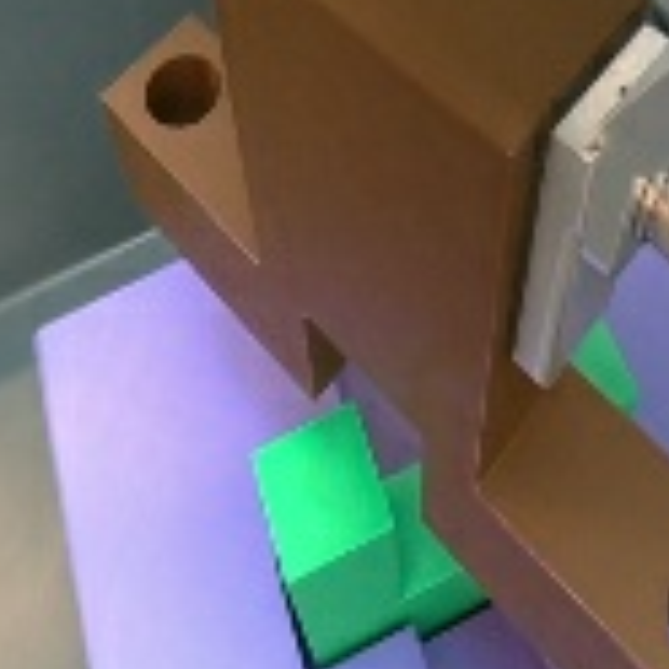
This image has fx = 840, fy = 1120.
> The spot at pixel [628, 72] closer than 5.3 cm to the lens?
no
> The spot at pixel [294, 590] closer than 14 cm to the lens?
no
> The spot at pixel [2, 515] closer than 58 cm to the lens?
yes
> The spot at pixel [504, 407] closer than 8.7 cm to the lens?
no
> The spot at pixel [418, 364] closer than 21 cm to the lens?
yes
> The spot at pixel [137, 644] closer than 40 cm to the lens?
yes
